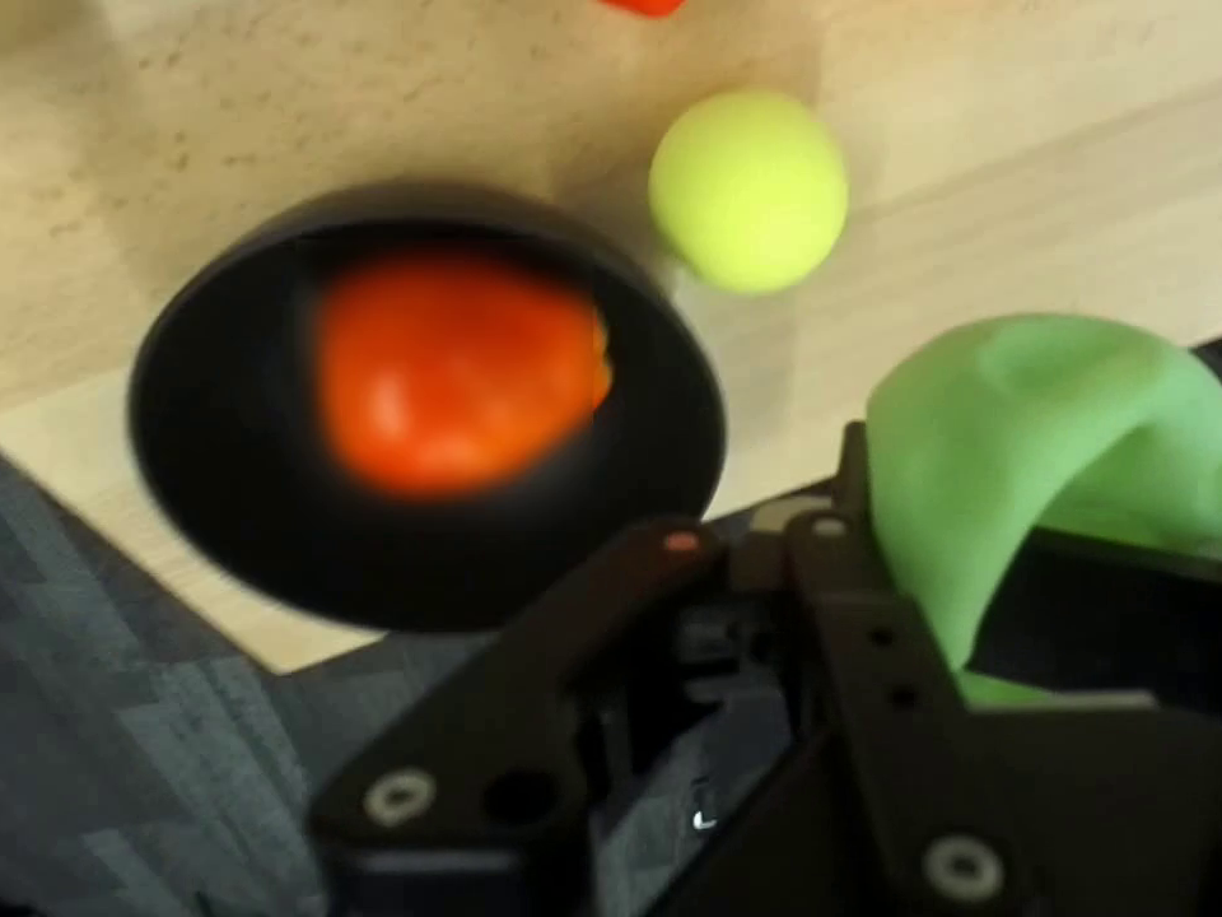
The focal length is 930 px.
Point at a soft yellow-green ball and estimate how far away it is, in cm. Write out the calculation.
Location: (746, 180)
Endpoints: (680, 118), (822, 260)
Apparent span = √((822 − 680)² + (260 − 118)²) = 201 px
Actual span ≈ 5.7 cm
Distance from the camera = focal length × actual span / apparent span = 930 × 5.7 / 201 = 26.4 cm
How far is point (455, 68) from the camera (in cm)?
27.0
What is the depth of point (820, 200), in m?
0.261
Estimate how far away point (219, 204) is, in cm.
28.3
